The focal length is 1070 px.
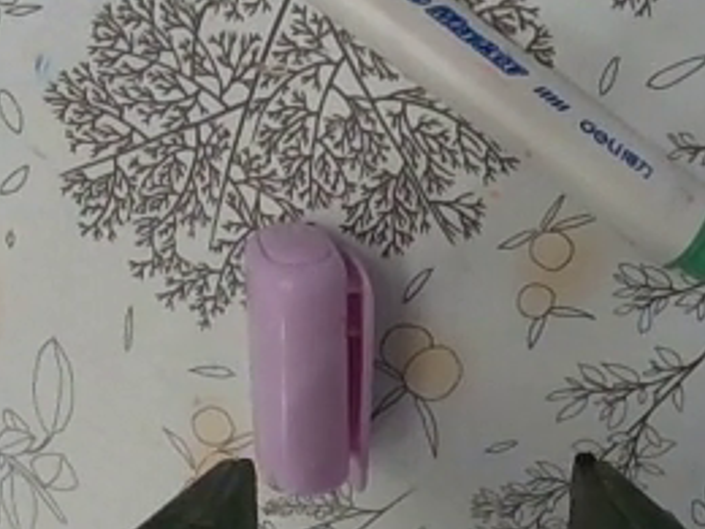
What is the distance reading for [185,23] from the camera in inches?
6.75

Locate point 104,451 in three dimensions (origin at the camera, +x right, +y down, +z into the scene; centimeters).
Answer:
(-4.7, 3.6, 20.6)

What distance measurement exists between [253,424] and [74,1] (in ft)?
0.254

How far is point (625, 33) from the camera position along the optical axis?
153 millimetres

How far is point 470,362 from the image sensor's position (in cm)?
17.8

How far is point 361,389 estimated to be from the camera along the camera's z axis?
174 millimetres

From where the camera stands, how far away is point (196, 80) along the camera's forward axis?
0.571 feet

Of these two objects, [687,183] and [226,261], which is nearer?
[687,183]

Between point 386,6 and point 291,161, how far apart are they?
3.3 cm

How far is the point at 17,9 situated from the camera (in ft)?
0.587

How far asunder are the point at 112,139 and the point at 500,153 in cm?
6.5

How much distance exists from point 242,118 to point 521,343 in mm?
58

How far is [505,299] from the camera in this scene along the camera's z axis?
17.2cm

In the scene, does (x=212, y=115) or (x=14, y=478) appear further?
(x=14, y=478)

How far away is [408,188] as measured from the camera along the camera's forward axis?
17.0cm

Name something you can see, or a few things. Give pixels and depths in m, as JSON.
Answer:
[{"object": "lilac pen cap", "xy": [307, 354], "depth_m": 0.165}, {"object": "slim white pen", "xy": [410, 28], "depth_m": 0.152}]

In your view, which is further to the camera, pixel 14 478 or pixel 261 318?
pixel 14 478

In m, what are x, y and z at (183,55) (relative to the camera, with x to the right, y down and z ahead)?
(-0.026, -0.033, 0.173)
